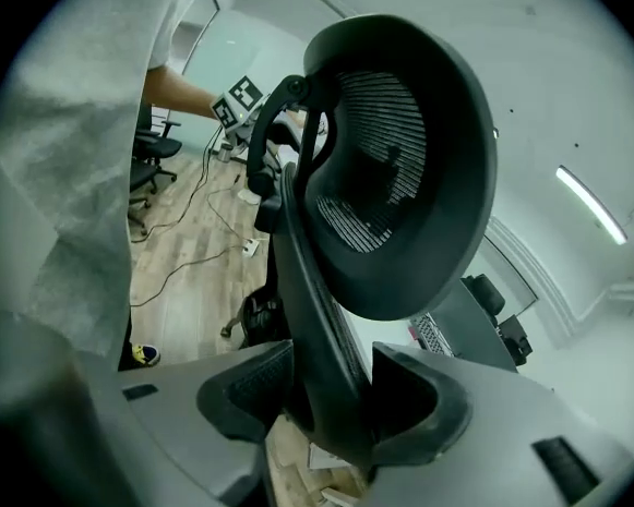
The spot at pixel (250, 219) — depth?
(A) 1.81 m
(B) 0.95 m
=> A
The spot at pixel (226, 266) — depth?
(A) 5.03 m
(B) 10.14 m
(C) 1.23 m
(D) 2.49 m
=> C
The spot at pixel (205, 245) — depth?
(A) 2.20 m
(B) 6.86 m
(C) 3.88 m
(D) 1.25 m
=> D
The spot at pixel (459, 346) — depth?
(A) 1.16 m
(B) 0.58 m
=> B
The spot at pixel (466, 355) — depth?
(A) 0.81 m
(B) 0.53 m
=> B
